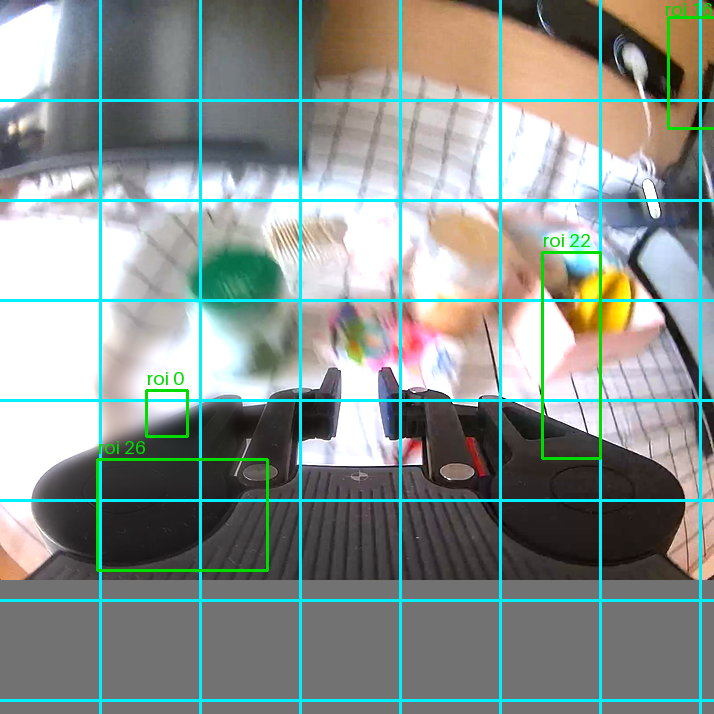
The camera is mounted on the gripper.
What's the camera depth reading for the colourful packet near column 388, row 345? 10.6 inches
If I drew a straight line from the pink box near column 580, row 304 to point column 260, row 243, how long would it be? 14.3 inches
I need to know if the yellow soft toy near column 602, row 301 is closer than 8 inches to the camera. no
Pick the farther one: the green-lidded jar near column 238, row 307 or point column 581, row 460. the green-lidded jar near column 238, row 307
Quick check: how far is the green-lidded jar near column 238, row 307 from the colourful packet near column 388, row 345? 4.9 inches
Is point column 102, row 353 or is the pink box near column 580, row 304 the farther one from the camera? the pink box near column 580, row 304
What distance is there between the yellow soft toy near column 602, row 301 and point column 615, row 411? 5.2 inches
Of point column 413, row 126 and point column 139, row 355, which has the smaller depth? point column 139, row 355
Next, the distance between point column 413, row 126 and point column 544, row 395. 14.2 inches
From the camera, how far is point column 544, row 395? 11.2 inches
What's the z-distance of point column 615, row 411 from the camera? 11.1 inches
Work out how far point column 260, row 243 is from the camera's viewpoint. 14.4 inches
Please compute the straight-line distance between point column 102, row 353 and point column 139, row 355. 1.5 inches
